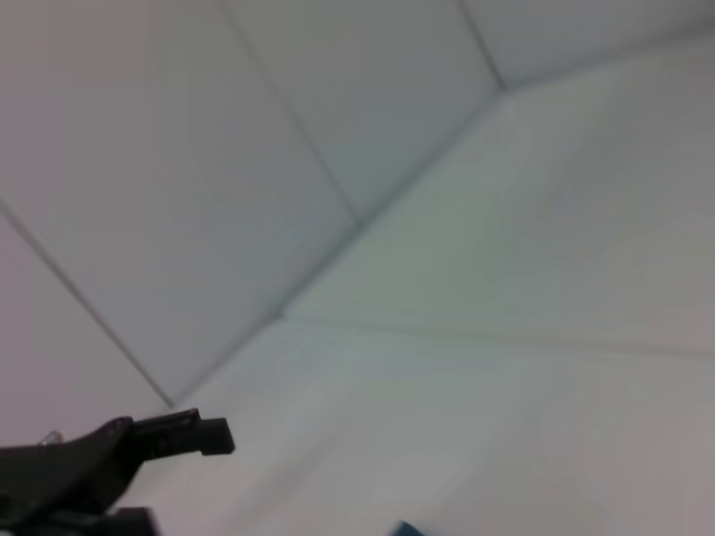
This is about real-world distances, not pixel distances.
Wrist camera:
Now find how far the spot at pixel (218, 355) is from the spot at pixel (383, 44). approximately 53.0 cm
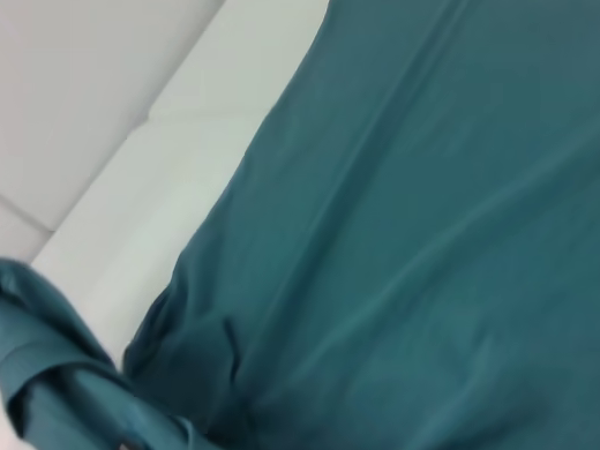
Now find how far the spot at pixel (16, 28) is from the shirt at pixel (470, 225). approximately 62.1 cm
